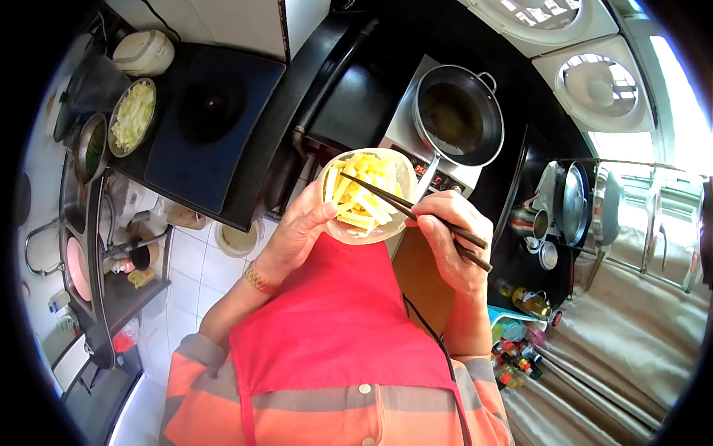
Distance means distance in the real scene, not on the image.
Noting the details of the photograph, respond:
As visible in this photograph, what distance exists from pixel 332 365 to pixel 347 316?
0.326ft

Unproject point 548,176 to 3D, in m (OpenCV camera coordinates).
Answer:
(0.713, -0.217, 0.680)

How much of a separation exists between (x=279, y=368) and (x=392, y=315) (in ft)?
0.618

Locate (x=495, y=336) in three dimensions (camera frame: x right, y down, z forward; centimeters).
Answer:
(46.5, 38.5, 68.0)

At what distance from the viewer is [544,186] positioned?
701 millimetres

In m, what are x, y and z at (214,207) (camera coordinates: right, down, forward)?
(-0.375, -0.055, 0.459)

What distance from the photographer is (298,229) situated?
0.297 m

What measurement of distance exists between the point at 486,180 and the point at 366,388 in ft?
3.146

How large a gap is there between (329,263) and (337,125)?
59.76 inches

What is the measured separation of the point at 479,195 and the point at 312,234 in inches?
31.62

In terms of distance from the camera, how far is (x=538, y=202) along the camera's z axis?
0.728 metres

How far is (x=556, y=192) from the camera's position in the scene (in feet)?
2.254

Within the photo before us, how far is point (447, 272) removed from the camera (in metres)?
0.230

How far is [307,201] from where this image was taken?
13.18 inches

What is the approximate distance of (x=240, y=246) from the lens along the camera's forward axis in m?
1.237

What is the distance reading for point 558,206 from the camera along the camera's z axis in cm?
70.0

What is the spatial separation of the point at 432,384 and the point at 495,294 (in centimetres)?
84.0

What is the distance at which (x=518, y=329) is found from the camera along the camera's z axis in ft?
2.259
